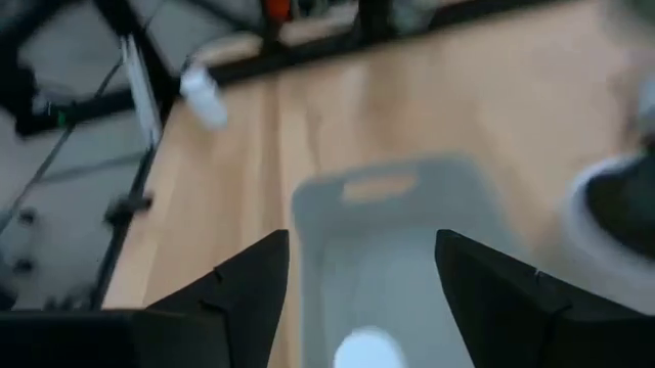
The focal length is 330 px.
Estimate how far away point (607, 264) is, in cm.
17.6
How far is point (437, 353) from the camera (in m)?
0.228
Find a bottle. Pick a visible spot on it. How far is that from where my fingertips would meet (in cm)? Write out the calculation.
Where the fingertips would meet: at (361, 241), depth ≈ 10.9 cm
Bottle: at (199, 87), depth ≈ 43.3 cm
Forward = object depth − fingertip depth = 43.3 − 10.9 = 32.4 cm
Right of the fingertips ≈ -18.2 cm
Down from the fingertips ≈ -14.8 cm
Distance = √(forward² + right² + down²) = √(32.4² + (-18.2)² + (-14.8)²) = 40.0 cm
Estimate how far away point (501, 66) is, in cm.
42.9
